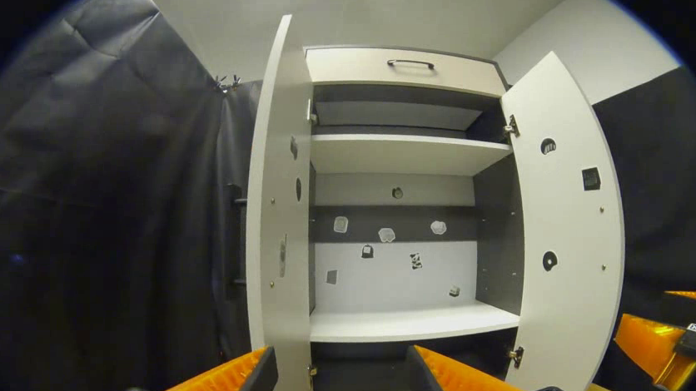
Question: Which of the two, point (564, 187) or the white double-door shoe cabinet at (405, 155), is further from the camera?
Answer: the white double-door shoe cabinet at (405, 155)

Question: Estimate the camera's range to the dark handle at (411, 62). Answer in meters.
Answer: 0.574 meters

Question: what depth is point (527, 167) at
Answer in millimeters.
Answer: 475 millimeters

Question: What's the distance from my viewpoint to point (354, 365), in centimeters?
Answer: 56.9 centimeters

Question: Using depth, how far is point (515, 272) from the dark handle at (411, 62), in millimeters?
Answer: 623 millimeters

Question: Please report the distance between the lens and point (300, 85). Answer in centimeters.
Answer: 41.7 centimeters

